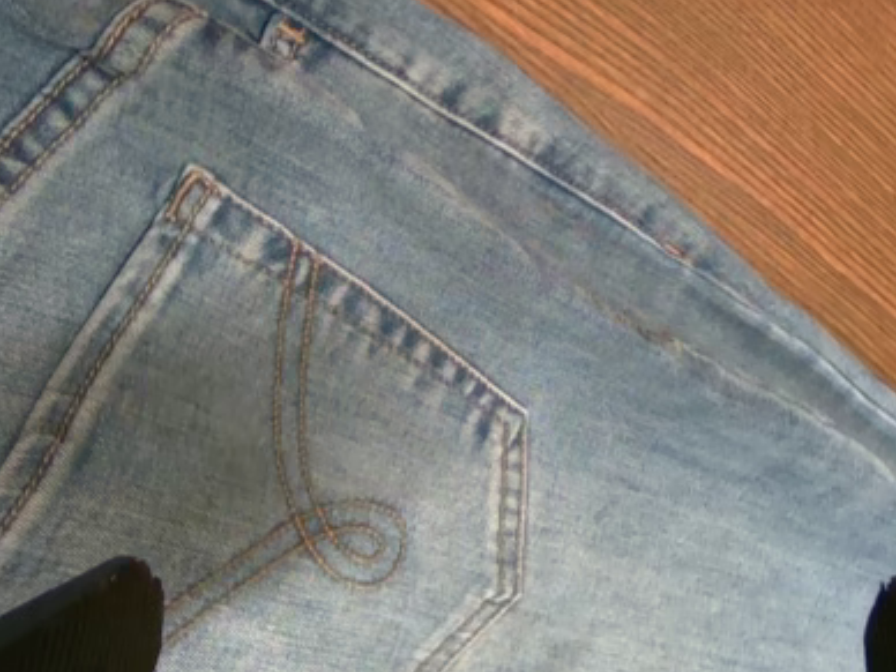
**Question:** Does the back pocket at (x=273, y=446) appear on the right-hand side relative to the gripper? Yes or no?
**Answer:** no

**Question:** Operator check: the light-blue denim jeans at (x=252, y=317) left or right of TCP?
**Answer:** Easy: left.

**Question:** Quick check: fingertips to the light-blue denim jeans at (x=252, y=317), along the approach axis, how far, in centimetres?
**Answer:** Approx. 12.8 centimetres.

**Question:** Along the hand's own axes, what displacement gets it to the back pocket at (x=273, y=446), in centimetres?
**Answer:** Shift 7.3 centimetres left, 5.5 centimetres down and 11.4 centimetres forward.

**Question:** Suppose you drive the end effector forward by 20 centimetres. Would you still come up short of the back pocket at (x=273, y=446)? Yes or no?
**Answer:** no

